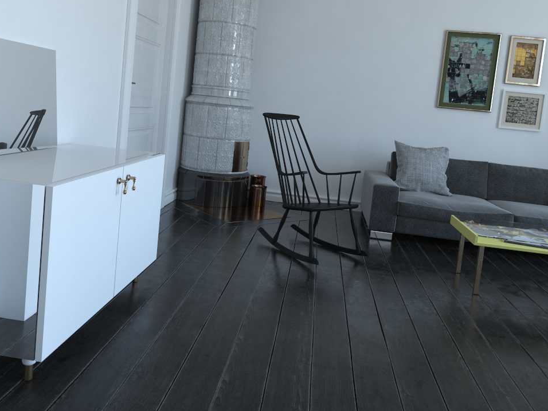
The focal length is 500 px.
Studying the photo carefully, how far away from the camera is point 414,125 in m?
5.36

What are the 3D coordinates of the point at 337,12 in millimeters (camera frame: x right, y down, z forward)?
(680, -2061, 5211)

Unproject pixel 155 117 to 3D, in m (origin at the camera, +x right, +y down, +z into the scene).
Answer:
(-1.06, -0.78, 4.42)

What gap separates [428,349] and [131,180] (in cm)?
162

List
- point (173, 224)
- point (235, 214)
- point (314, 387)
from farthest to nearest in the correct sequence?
point (235, 214), point (173, 224), point (314, 387)

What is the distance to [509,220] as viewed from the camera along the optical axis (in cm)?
429

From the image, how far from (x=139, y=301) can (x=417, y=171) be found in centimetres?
304

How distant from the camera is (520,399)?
2.15m

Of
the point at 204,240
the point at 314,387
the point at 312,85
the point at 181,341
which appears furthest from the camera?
the point at 312,85

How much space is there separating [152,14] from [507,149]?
12.6 feet

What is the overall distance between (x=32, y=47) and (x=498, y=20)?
458 cm

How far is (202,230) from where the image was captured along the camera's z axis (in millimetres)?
4154

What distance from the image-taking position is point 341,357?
232 cm

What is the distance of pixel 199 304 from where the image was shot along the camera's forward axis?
2716 mm

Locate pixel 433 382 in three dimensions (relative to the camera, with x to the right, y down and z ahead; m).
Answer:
(0.66, 0.73, 2.20)

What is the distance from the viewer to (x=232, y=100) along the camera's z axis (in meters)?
4.90

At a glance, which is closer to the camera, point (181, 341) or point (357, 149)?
point (181, 341)

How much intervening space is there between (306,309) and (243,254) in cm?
98

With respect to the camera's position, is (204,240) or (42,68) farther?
(204,240)

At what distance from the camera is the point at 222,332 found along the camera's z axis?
2437 mm

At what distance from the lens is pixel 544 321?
3.00 metres

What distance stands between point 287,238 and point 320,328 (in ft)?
5.37

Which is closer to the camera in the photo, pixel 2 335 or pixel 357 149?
pixel 2 335
